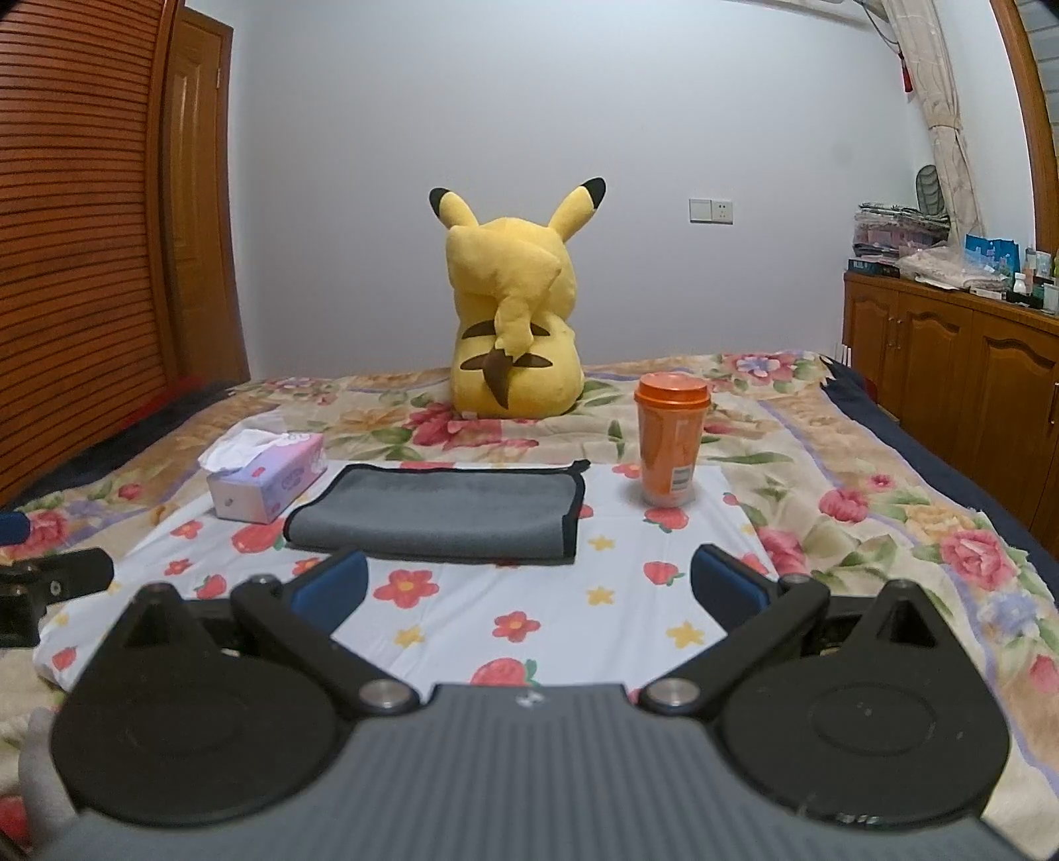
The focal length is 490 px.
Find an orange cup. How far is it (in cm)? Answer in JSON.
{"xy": [674, 402], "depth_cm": 47.7}
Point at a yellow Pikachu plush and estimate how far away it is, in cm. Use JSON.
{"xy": [516, 365], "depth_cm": 81.3}
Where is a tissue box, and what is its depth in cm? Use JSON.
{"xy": [251, 495], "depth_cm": 49.5}
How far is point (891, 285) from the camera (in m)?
1.302
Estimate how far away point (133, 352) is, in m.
0.782
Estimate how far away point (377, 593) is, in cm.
39.9
